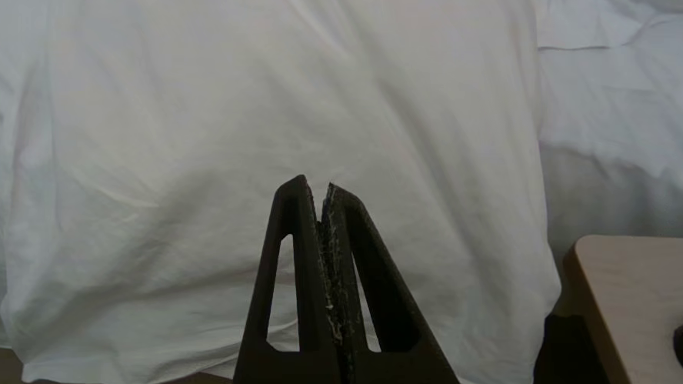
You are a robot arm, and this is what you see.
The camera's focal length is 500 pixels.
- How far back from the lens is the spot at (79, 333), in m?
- 0.336 meters
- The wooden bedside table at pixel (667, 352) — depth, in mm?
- 341 millimeters
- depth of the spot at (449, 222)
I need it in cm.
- 33.4 centimeters
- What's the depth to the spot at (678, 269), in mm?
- 389 millimeters
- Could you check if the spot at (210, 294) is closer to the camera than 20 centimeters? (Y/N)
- N
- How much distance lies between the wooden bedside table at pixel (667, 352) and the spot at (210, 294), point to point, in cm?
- 30.3 centimeters
